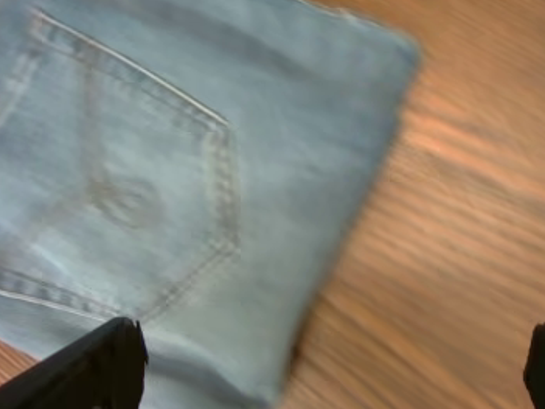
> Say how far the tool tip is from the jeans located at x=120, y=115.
roughly 7.5 inches
